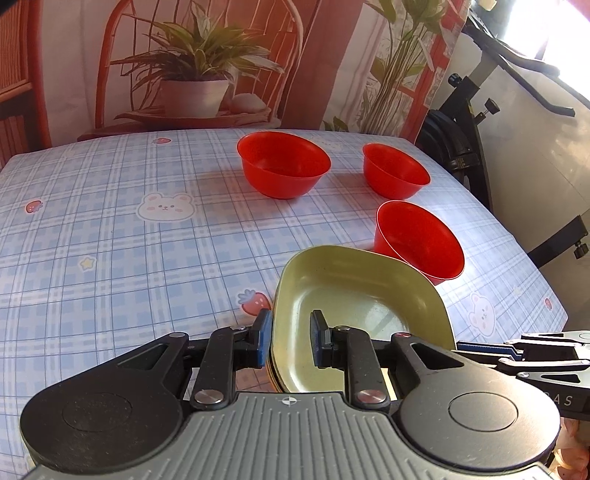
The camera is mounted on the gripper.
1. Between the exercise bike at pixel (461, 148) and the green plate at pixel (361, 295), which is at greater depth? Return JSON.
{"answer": "exercise bike"}
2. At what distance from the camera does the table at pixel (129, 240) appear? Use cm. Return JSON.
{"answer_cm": 24.5}
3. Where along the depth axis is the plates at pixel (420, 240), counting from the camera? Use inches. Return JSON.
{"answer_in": 12.7}
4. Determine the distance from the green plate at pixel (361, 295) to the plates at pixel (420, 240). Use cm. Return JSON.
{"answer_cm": 15.4}
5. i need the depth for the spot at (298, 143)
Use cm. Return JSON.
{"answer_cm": 36.3}
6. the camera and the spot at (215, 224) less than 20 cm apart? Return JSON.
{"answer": false}
